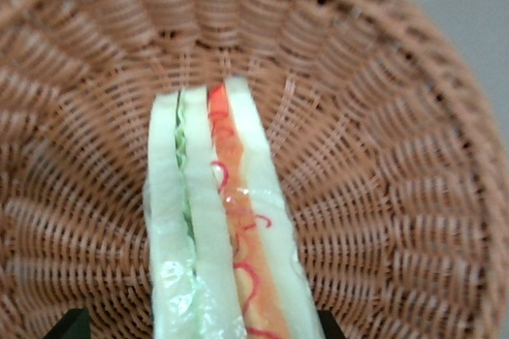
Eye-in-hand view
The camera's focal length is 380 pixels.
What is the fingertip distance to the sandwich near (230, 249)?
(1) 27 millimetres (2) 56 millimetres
(2) 56 millimetres

